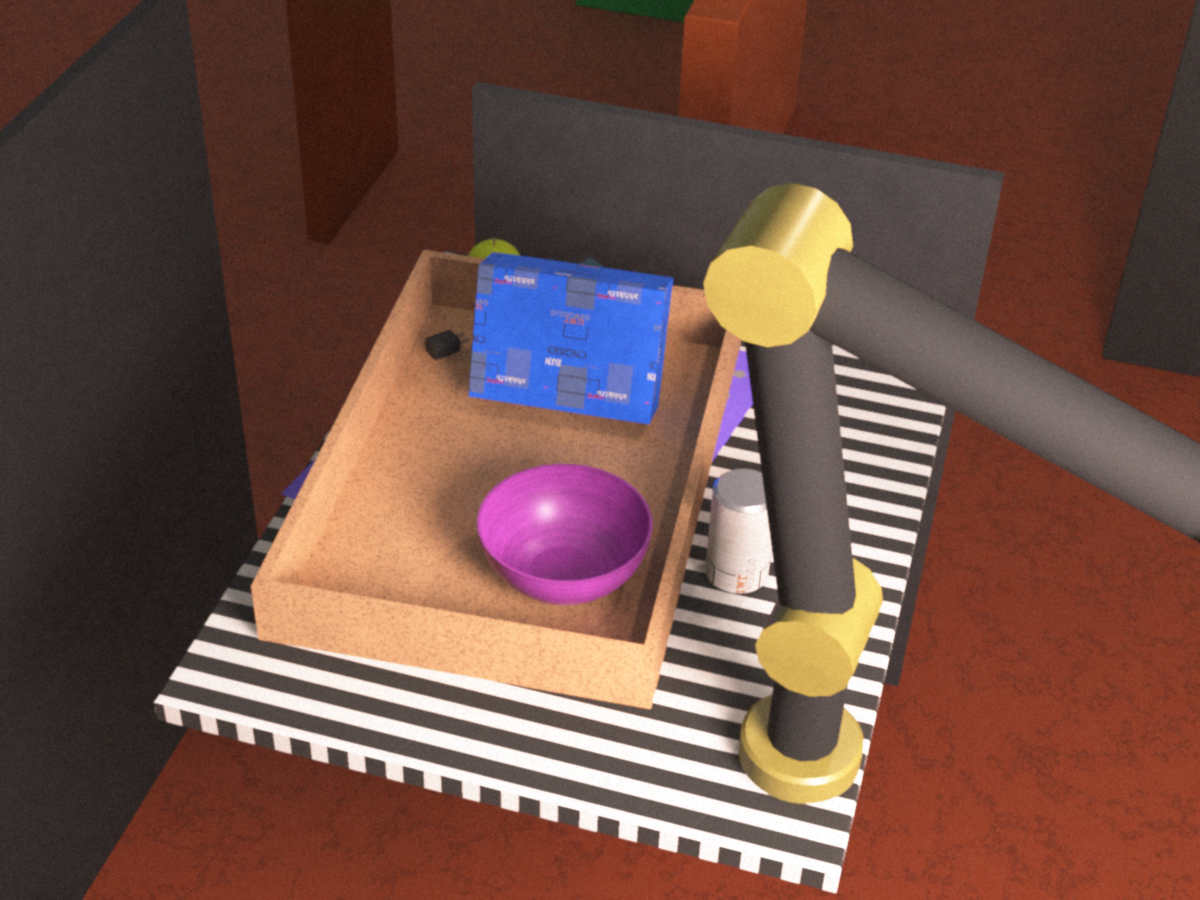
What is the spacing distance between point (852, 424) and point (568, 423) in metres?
0.33

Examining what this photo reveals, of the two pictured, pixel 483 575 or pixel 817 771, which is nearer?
pixel 817 771

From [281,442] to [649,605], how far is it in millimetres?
1507

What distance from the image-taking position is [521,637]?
1682 mm

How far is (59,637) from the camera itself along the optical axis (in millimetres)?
2203

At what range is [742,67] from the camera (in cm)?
329.3

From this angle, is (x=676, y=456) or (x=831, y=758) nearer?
(x=831, y=758)

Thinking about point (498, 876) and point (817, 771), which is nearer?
point (817, 771)

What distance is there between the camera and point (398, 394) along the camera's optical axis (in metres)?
2.06

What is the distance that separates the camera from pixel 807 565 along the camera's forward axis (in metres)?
1.47

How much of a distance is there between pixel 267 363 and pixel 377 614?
5.661 ft

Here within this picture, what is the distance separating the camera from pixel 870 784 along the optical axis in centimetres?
261.8

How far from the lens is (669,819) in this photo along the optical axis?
1609 mm

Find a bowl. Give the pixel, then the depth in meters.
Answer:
(564, 532), 1.877 meters

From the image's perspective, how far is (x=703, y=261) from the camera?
236.8cm

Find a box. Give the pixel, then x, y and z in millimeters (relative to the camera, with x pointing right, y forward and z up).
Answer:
(569, 337), at (-34, 1981, 127)

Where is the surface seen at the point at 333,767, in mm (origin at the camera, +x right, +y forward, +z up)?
(-395, 2613, -471)

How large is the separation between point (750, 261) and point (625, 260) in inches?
44.34

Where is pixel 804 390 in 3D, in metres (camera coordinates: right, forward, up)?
(0.158, 1.365, 0.046)
